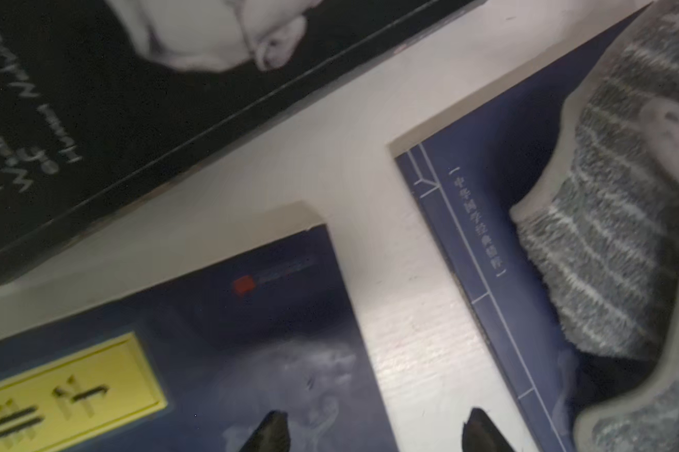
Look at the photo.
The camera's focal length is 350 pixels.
Prompt: Check which is nearer my gripper tips — the glossy black softcover book at pixel (93,51) or the blue book at pixel (69,434). Tell me briefly.
Response: The blue book.

